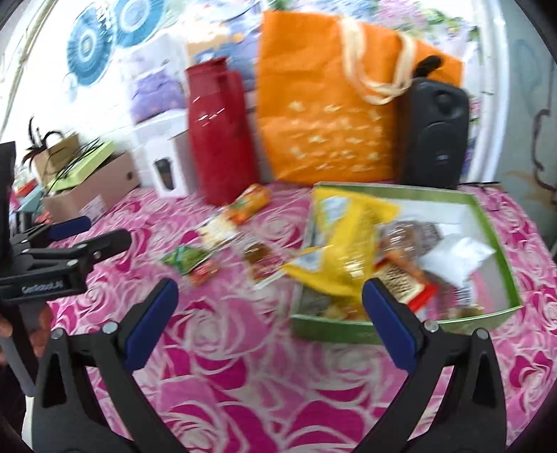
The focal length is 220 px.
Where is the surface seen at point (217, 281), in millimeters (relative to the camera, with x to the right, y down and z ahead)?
(-83, 76, 286)

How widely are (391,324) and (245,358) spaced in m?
0.180

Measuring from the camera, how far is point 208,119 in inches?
13.76

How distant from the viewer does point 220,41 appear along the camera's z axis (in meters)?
0.322

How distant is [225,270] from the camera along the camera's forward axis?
0.300m

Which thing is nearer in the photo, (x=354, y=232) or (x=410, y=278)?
(x=354, y=232)

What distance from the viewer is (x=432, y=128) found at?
24.6cm

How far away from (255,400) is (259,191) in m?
0.330

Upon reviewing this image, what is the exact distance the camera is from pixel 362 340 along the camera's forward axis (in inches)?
7.60

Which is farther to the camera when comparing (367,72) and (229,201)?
(229,201)

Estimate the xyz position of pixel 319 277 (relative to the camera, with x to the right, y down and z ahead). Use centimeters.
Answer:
(3.4, 4.3, 17.6)

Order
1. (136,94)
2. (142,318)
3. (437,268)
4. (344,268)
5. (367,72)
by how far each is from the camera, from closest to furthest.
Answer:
(142,318) < (344,268) < (437,268) < (367,72) < (136,94)

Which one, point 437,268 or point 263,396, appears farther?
point 437,268

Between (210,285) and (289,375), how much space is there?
0.157m

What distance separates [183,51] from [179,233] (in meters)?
0.403

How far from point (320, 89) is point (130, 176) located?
0.587 meters

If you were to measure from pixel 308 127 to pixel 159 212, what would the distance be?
0.350 meters

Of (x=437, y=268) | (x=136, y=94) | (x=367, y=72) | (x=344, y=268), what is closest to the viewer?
(x=344, y=268)

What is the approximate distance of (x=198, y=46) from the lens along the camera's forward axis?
0.331m

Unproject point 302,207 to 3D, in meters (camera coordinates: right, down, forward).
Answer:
(0.042, -0.033, 0.387)

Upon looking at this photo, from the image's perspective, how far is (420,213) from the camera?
304 millimetres

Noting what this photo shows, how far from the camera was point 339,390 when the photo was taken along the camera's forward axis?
16.6 cm

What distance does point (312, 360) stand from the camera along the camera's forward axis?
19.7 cm
